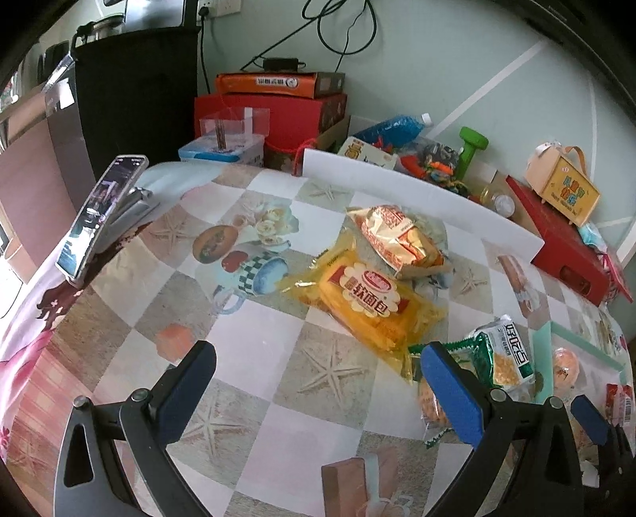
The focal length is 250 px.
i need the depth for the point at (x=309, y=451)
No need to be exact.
That's 122 millimetres.

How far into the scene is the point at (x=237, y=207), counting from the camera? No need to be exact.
It's about 257 millimetres away.

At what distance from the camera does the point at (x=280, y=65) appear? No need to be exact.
Roughly 361 millimetres from the viewpoint.

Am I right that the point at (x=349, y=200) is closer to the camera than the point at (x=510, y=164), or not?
Yes.

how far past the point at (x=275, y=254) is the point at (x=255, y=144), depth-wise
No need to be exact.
Something like 176 millimetres.

